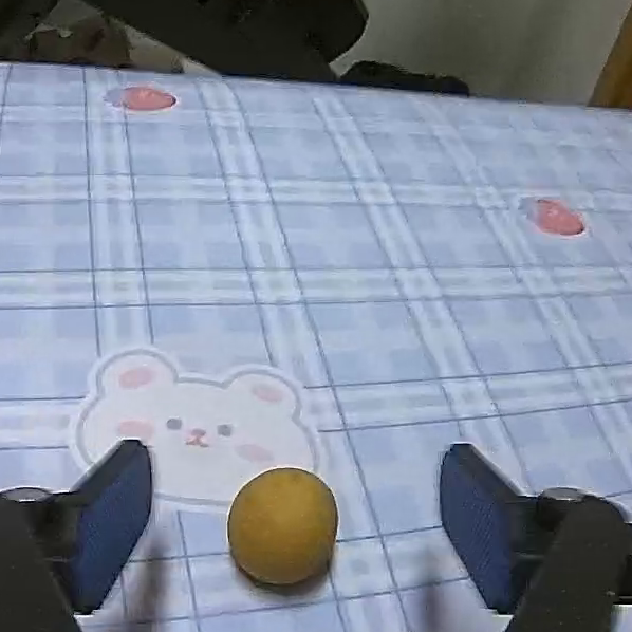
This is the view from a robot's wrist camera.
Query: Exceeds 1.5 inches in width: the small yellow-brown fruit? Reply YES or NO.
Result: NO
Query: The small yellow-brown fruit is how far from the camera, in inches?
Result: About 6.7 inches
